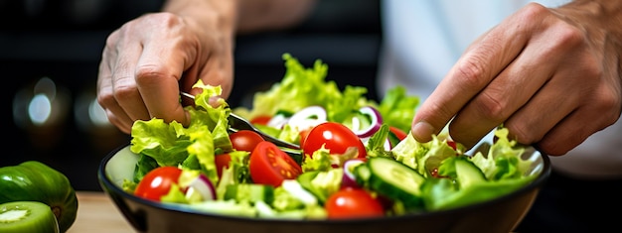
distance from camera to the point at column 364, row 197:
0.641 m
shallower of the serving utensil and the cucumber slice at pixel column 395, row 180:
the cucumber slice
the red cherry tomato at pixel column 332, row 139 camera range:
0.748 m
